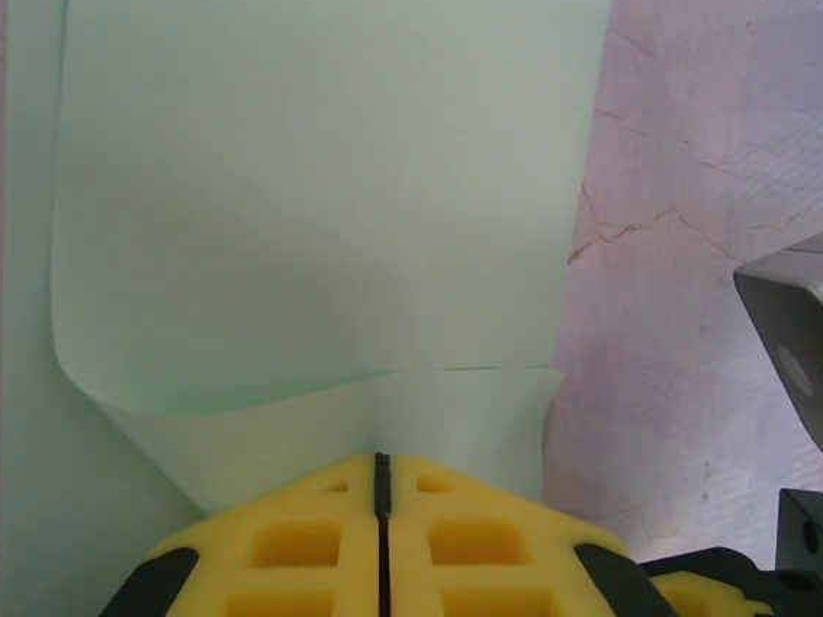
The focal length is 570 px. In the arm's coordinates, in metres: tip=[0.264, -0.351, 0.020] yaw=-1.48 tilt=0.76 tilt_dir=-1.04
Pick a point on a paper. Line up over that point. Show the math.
Paper: at (328, 167)
Spot straight below the gripper: (371, 479)
Offset right in the image ≈ -0.007 m
Offset up in the image ≈ 0.051 m
Image right, in the arm's axes = (cos(yaw), sin(yaw)) = (cos(-1.48), sin(-1.48)) = (0.091, -0.996)
Image up, in the arm's axes = (-sin(yaw), cos(yaw)) = (0.996, 0.091)
Move = offset right * image right + offset up * image up = -0.007 * (0.091, -0.996) + 0.051 * (0.996, 0.091) = (0.050, 0.012) m
Target = tip + move = (0.264, -0.351) + (0.050, 0.012) = (0.314, -0.339) m
Distance to move = sqrt(0.050^2 + 0.012^2) = 0.051 m
Lined up already (within 0.02 m)? 0.051 >= 0.02, so no
